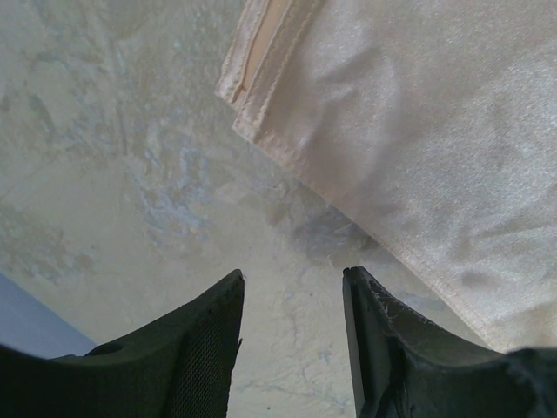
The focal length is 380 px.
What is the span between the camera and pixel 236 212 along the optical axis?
172 millimetres

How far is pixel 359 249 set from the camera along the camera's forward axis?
0.510ft

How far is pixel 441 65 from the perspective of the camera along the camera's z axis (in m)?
0.10

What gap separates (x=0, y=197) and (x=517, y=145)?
282 mm

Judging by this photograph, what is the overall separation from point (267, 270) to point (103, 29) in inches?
4.76

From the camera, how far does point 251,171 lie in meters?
0.15

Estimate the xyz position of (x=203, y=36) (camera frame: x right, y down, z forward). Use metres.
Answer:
(-0.025, -0.058, 0.129)

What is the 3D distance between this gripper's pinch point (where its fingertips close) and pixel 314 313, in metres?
0.06

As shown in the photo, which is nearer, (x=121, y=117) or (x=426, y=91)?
(x=426, y=91)

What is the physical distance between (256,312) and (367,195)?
10.9cm

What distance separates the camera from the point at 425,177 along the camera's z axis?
0.12 m

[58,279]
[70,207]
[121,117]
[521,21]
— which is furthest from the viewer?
[58,279]

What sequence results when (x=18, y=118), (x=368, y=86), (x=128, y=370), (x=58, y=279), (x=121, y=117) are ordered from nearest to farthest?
1. (x=128, y=370)
2. (x=368, y=86)
3. (x=121, y=117)
4. (x=18, y=118)
5. (x=58, y=279)

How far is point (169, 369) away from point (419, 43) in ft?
0.33

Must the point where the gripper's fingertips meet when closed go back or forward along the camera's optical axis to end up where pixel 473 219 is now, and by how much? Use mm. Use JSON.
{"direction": "back", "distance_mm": 23}

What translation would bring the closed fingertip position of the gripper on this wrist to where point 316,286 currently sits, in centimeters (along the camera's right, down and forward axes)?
(1.0, 1.1, 3.2)

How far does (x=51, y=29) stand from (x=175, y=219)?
0.09m

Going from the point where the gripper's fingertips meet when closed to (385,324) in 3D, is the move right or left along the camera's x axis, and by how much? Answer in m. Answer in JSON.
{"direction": "right", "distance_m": 0.017}

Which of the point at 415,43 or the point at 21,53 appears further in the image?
the point at 21,53

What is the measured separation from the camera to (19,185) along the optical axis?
0.23m

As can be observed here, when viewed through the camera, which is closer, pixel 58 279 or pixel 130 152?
pixel 130 152

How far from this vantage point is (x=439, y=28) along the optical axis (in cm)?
9.7

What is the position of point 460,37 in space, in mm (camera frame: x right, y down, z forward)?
(49, -46, 96)

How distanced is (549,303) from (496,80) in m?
0.09

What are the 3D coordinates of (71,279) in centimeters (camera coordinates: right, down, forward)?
(-14.6, 5.1, 28.2)

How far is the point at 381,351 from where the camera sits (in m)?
0.09

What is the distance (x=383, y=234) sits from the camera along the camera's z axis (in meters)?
0.14
